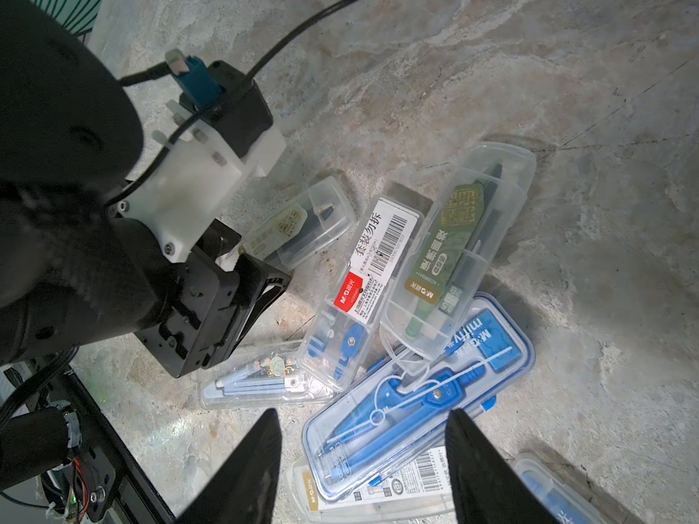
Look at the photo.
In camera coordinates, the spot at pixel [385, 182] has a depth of 22.1 cm.
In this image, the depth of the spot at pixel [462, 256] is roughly 17.3 cm.
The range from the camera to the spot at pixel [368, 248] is 20.5 cm.
